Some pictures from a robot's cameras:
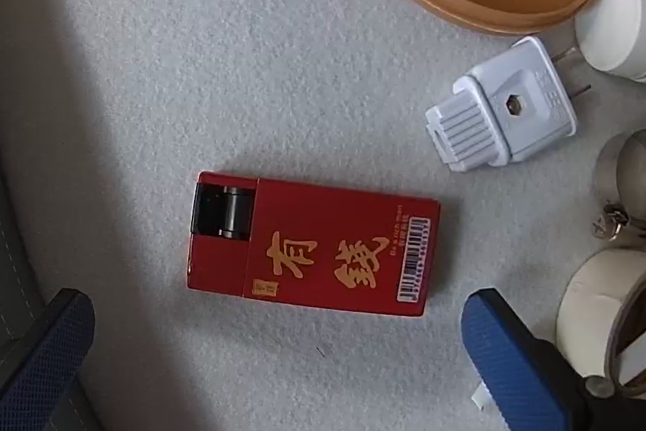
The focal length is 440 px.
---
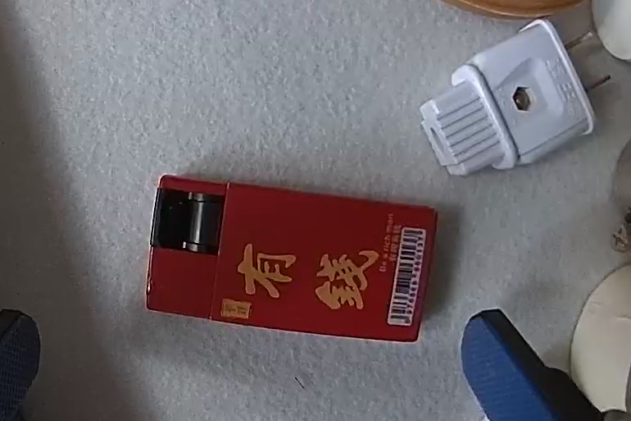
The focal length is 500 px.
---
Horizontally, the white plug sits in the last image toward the right.
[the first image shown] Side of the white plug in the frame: right.
